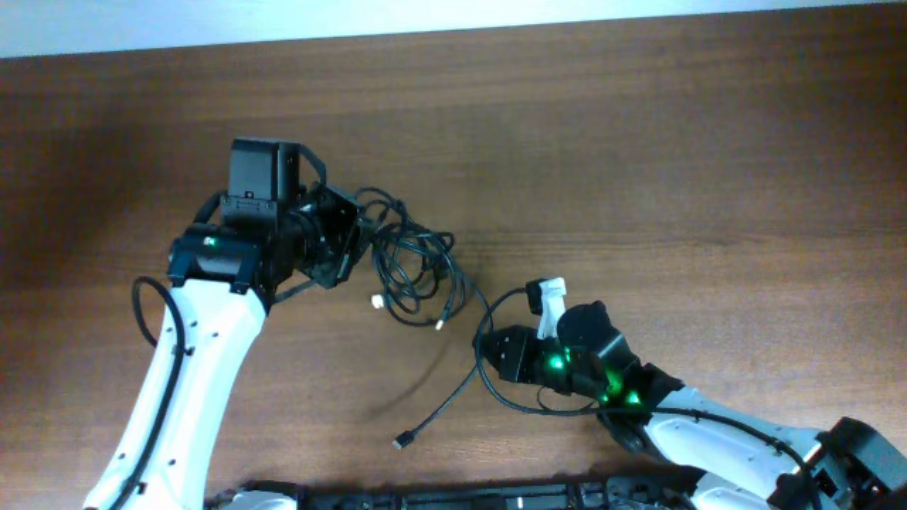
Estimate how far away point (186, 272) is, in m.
0.498
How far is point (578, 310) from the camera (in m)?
0.688
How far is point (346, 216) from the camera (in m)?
0.664
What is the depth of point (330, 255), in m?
0.663
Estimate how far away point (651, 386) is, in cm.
67.6
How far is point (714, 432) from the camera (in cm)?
55.7
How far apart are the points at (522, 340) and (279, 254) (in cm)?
32.4
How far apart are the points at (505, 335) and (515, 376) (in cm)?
7.1
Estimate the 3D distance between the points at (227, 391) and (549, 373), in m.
0.384
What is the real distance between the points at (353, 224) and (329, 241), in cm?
3.1
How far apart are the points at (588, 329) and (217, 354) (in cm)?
36.8
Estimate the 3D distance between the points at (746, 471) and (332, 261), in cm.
42.9
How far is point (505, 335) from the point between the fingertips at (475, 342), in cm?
5.7
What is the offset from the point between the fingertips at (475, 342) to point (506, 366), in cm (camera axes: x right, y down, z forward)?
3.4, 1.6, -8.8
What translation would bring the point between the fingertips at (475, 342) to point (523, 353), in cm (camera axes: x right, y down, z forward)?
5.3, 0.0, -9.5
